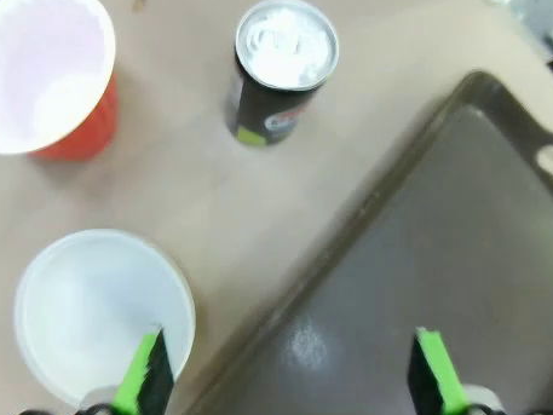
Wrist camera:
Compare the depth of the green-marked can at (284, 64) and the surface at (184, 309). Which is farther?
the surface at (184, 309)

Answer this for the image: the surface at (12, 259) closer to the camera than the surface at (510, 254)? Return a boolean.
true

Compare the surface at (369, 364) with the surface at (289, 32): which one is closer to the camera?
the surface at (289, 32)

Depth reading at the surface at (537, 136)? In m, please. Round it.
0.34 meters

